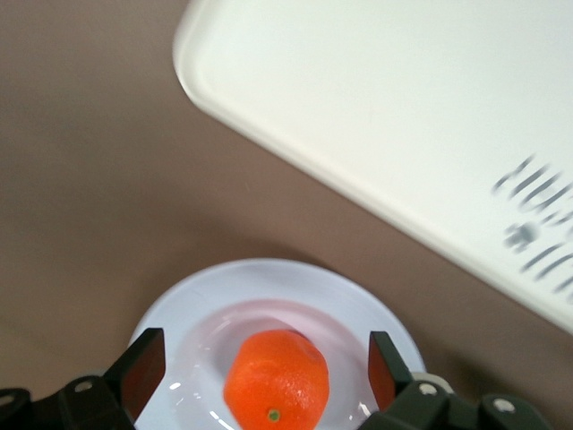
Is it the case that point (475, 74) lies farther from the camera than point (102, 233)? True or false? false
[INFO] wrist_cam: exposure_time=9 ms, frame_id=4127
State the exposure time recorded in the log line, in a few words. 9 ms
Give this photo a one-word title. Fruit
Estimate the distance from the camera to the orange located at (275, 379). [centimeters] It's roughly 20.8 centimetres from the lens.
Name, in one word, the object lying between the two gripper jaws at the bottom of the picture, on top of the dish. Orange
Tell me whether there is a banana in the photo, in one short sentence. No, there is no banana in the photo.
